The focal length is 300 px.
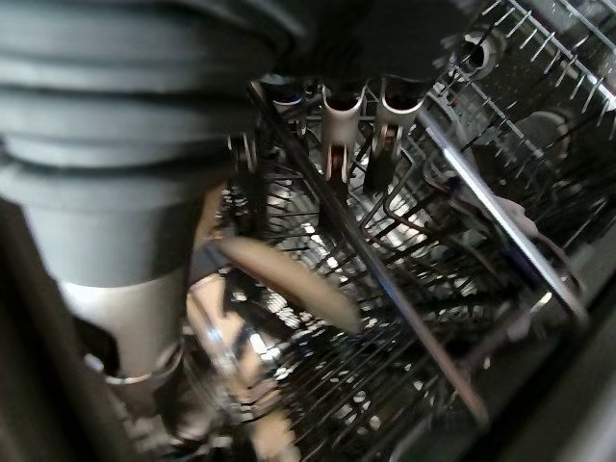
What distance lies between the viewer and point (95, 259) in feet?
0.236

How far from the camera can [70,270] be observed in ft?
0.243

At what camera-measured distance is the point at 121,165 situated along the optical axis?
5.9 cm

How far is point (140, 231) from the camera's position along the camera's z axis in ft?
0.224

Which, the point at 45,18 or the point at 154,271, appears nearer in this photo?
the point at 45,18

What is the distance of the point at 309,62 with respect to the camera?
2.77 inches

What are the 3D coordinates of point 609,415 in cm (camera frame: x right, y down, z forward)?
(13.9, 7.5, 13.0)

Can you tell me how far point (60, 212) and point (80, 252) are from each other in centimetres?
1.1

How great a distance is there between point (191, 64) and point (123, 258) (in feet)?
0.152

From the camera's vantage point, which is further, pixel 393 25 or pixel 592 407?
pixel 592 407

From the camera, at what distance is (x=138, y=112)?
0.174ft

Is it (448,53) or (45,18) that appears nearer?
(45,18)

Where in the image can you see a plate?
(288, 280)

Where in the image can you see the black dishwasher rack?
(461, 290)

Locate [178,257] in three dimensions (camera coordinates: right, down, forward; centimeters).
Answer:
(-3.0, 0.3, 8.0)

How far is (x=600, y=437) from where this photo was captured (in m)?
0.125

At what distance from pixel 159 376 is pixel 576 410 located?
0.186m

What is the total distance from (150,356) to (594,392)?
0.197 m

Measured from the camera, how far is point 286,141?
0.449 feet
